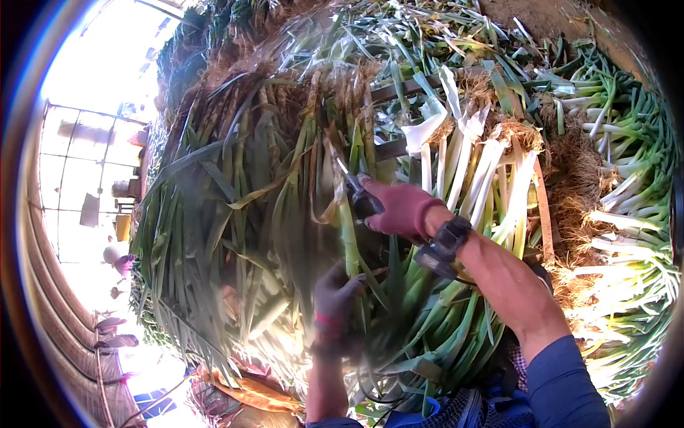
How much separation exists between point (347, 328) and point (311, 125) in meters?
0.477

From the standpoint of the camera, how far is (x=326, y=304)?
32.9 cm

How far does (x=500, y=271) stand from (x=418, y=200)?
0.493 ft

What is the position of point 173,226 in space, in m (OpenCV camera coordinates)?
(-0.436, 0.023, 0.384)

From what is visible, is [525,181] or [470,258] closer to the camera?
[470,258]

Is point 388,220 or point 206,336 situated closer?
point 388,220

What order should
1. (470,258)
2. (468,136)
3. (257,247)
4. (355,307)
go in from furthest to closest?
(257,247) → (468,136) → (355,307) → (470,258)

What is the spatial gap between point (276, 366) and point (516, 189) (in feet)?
2.490

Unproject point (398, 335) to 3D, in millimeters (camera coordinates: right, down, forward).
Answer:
(82, 233, 379)

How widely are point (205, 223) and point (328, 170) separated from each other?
31.5cm

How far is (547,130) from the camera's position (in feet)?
1.600

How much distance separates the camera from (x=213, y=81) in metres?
1.558

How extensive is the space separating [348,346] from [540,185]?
0.523 m

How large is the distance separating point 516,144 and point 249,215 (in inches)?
25.05

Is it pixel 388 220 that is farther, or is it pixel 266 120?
pixel 266 120

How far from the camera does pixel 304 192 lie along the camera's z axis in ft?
1.508

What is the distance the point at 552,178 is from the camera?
19.26 inches

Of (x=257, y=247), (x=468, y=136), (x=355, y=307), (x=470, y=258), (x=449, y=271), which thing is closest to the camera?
(x=470, y=258)

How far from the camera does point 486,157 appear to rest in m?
0.385

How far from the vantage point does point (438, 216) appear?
274 millimetres

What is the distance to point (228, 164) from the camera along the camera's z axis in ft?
1.476

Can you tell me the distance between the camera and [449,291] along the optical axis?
0.324 m

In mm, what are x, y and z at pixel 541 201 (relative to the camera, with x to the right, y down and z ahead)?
(418, -36, 360)
